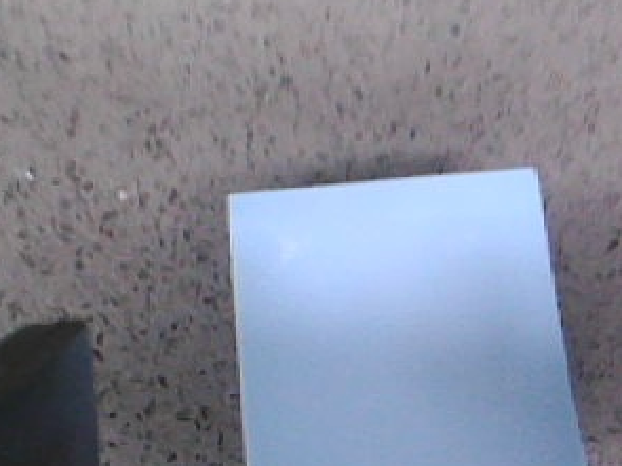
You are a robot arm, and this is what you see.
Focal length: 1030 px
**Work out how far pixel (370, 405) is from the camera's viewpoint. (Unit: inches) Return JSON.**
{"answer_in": 8}

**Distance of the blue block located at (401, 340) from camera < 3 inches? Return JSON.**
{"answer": false}

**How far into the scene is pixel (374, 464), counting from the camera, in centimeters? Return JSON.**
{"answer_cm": 19}

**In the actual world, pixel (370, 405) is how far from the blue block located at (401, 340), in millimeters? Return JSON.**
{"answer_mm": 13}

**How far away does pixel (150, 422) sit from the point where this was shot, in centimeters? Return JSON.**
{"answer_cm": 25}

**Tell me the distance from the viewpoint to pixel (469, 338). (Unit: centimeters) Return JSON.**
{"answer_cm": 19}

